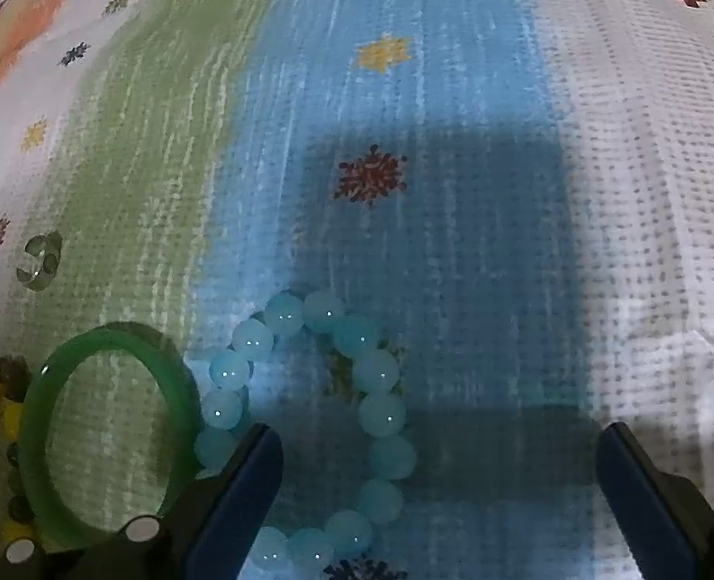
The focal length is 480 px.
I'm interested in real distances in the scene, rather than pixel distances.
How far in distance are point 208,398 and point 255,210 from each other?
6.0 cm

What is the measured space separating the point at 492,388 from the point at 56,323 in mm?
155

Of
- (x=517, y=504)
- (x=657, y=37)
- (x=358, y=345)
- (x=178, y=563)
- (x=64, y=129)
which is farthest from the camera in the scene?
(x=64, y=129)

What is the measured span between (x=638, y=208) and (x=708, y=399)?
0.06m

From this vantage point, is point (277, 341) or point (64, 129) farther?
point (64, 129)

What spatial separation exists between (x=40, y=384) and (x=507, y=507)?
156 mm

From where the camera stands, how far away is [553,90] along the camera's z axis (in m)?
0.14

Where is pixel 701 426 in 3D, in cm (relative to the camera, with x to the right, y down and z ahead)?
(8.6, 3.5, 9.5)

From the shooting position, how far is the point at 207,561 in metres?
0.07

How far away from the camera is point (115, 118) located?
7.60 inches

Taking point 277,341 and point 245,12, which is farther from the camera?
point 245,12

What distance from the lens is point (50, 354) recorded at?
0.15m

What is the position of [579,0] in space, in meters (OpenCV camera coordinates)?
(0.089, -0.127, 0.163)

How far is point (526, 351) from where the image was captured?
11.4 cm

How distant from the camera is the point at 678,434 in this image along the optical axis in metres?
0.10

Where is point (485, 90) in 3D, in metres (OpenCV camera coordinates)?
(0.041, -0.069, 0.150)

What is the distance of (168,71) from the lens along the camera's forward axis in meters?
0.20

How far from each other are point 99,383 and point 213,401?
1.87 inches

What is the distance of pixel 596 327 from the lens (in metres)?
0.11

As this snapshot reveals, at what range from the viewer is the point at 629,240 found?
0.12 meters

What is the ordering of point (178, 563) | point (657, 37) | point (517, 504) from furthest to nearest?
point (657, 37), point (517, 504), point (178, 563)

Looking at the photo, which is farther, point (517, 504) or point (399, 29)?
point (399, 29)
